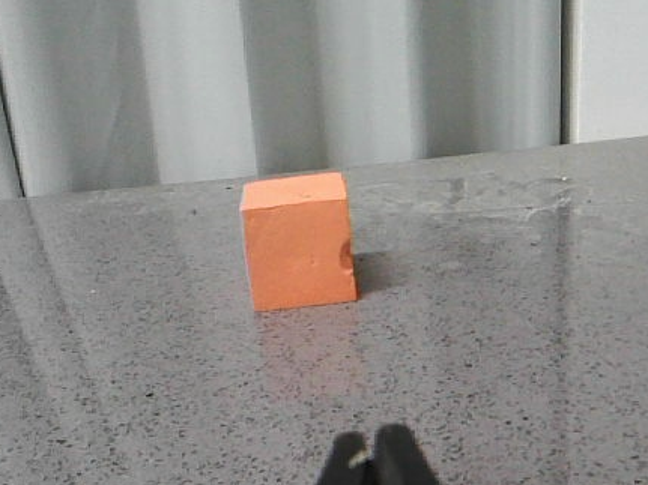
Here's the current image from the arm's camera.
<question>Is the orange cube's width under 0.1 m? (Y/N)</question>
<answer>Y</answer>
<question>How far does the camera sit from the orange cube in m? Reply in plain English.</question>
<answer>About 0.395 m.</answer>
